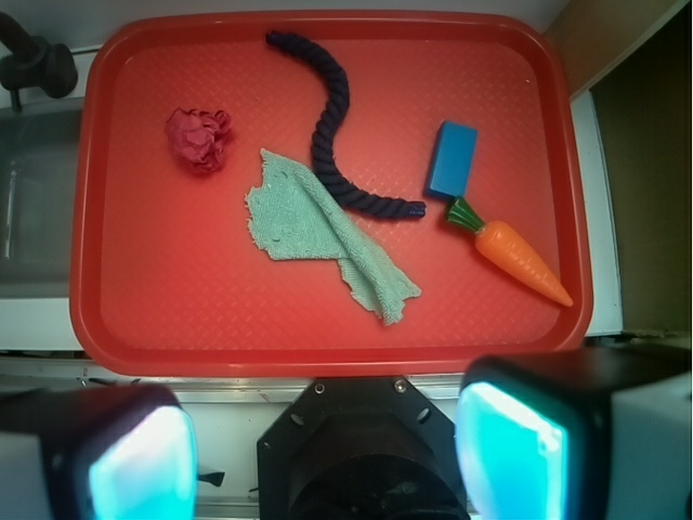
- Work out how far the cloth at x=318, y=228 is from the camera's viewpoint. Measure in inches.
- 11.3 inches
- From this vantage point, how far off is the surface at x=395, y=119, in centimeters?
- 30.0 centimeters
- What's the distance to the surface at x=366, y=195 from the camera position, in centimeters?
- 28.6 centimeters
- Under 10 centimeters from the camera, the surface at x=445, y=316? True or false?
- False
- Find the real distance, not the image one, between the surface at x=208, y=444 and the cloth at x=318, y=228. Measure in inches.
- 7.7 inches
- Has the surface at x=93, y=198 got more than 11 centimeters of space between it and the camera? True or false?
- True
